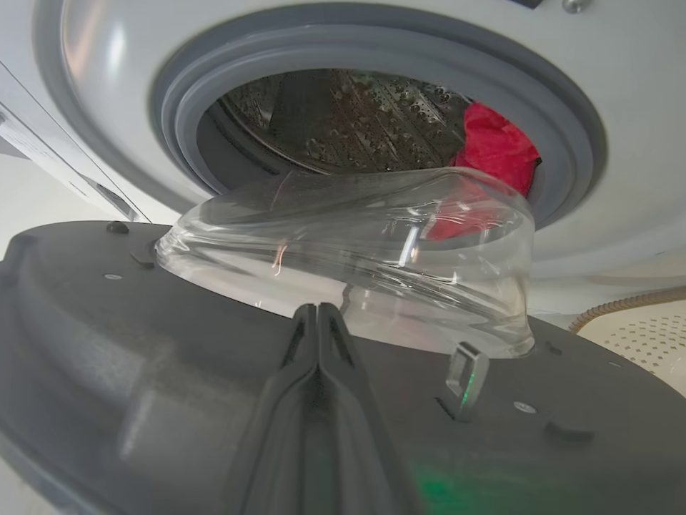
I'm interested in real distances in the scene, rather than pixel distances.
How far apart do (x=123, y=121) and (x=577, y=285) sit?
1.469ft

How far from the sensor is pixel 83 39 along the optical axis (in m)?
0.16

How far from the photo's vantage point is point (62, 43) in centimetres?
16.6

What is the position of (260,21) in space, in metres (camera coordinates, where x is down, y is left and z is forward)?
(-0.098, 0.034, 0.149)

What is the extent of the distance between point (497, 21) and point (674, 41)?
5.9cm

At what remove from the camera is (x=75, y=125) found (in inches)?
9.32

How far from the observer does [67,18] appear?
0.15 m

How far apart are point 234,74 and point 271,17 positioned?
39mm

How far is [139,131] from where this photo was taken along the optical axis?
0.800ft

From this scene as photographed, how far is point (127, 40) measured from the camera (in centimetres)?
16.6

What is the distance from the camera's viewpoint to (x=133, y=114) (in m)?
0.22

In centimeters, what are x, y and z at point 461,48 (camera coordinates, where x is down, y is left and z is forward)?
(-7.9, -4.4, 14.4)

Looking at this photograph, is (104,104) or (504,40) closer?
(504,40)

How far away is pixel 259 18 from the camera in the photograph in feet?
0.49

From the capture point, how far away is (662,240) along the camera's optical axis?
0.27 m

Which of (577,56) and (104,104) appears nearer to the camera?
(577,56)

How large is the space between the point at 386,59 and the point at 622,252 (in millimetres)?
258

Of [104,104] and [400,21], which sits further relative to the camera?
[104,104]

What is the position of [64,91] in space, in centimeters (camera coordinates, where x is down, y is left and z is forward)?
(-10.1, 16.8, 20.1)

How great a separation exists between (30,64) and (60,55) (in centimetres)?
2.1

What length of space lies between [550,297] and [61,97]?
51.7 cm
